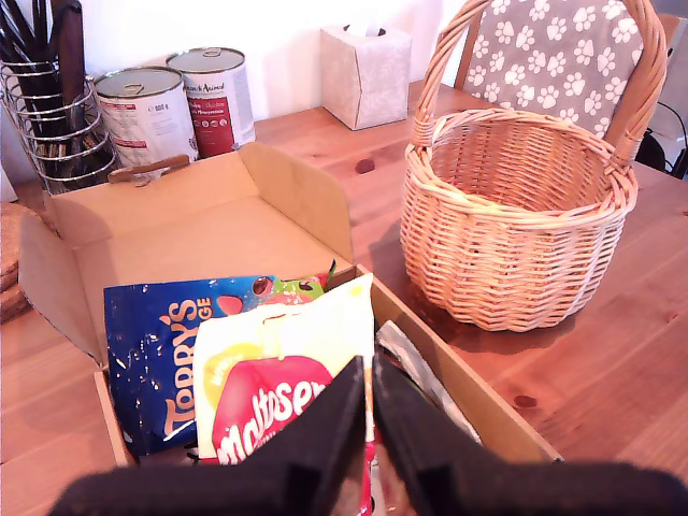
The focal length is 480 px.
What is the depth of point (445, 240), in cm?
37.4
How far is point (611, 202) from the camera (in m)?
0.36
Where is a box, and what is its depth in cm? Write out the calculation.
Pixel: (363, 70)
Edge pixels: (362, 128), (366, 37)
Apparent span = √((366 − 362)² + (128 − 37)²) = 91 px
Actual span ≈ 12.5 cm
Distance from the camera = focal length × actual span / apparent span = 480 × 12.5 / 91 = 65.9 cm
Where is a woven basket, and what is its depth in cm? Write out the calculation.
Pixel: (524, 253)
Edge pixels: (414, 129), (635, 180)
Apparent span = √((635 − 414)² + (180 − 129)²) = 227 px
Actual span ≈ 17.2 cm
Distance from the camera = focal length × actual span / apparent span = 480 × 17.2 / 227 = 36.4 cm
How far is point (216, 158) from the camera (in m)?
0.53
